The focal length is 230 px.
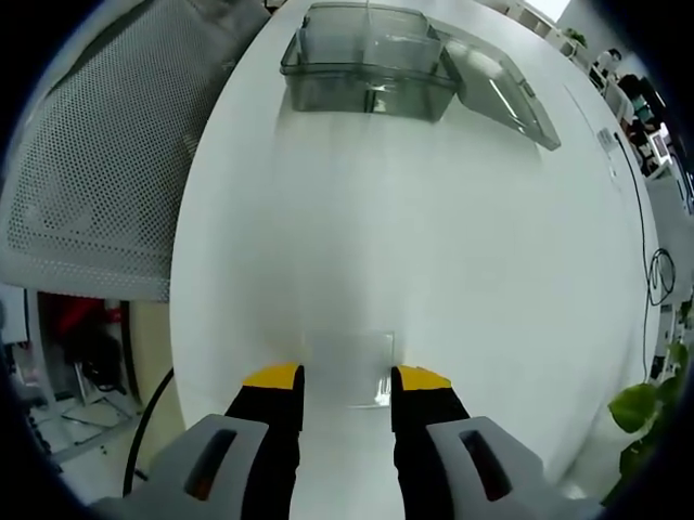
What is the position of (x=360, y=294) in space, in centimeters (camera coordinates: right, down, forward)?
(0.7, 1.7, 12.8)

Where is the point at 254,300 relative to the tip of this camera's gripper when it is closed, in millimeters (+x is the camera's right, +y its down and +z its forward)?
(-59, -41, 0)

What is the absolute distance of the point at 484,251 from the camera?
0.13 m

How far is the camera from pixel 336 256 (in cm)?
13.0

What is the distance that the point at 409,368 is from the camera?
10.0cm

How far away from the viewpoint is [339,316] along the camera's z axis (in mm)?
126

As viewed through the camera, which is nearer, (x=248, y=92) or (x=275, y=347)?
(x=275, y=347)

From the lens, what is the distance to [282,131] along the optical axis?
0.464 ft

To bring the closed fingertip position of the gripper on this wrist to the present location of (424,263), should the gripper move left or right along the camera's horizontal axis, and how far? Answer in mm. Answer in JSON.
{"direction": "right", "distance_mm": 41}

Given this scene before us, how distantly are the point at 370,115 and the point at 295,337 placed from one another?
0.16 m

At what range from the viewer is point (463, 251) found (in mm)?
133

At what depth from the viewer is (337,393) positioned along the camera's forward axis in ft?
0.39

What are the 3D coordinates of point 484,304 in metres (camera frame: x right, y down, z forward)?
(0.088, 0.026, 0.128)

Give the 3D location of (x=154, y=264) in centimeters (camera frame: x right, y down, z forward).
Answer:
(-13.8, 0.0, 12.0)

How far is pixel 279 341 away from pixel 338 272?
0.175ft

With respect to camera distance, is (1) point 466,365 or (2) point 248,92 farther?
(2) point 248,92

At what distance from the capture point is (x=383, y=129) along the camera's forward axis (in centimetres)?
14.3

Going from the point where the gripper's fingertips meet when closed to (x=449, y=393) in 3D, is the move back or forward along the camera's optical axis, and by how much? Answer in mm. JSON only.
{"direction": "back", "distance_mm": 54}

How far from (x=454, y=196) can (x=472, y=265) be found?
0.05 meters

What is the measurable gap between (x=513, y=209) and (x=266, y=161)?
0.603ft

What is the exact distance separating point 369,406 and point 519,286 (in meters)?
0.13

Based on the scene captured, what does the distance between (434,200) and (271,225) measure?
0.10 meters

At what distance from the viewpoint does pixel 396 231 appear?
133 mm

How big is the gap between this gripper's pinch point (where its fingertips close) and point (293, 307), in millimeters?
51
